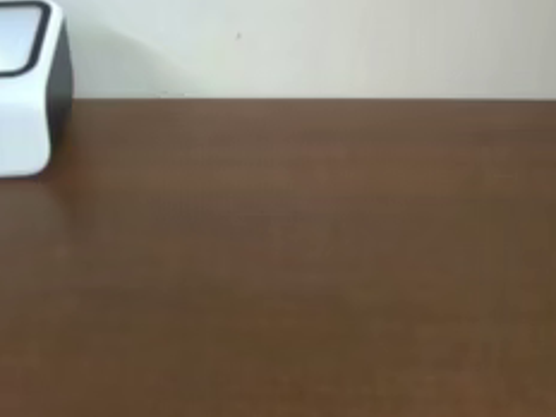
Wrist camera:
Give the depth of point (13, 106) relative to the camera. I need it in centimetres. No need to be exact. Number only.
50
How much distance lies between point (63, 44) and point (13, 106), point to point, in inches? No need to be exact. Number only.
3
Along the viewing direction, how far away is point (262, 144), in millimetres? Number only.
562
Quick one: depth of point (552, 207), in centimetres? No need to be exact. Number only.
47
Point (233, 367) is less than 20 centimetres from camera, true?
no
